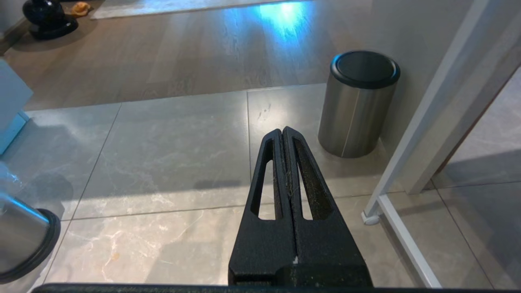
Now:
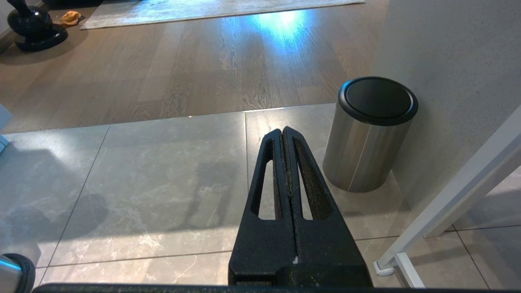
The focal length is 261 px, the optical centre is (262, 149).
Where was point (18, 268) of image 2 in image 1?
[47, 220]
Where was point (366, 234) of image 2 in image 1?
[356, 192]
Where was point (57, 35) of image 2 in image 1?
[68, 24]
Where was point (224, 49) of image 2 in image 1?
[226, 36]
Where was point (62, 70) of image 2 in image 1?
[74, 56]
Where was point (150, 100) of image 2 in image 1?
[158, 81]
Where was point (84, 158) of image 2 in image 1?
[99, 131]
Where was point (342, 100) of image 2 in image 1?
[334, 69]
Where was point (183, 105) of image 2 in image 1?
[189, 85]
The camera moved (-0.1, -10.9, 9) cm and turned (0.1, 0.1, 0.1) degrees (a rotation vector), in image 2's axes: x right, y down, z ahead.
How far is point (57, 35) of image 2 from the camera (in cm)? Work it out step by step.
Same point in image 1: (68, 24)
Lens distortion: too large to triangulate
Depth by eye ≈ 165.4 cm
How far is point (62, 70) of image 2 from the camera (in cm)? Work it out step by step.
Same point in image 1: (74, 56)
Lens distortion: too large to triangulate
Depth by eye ≈ 143.5 cm
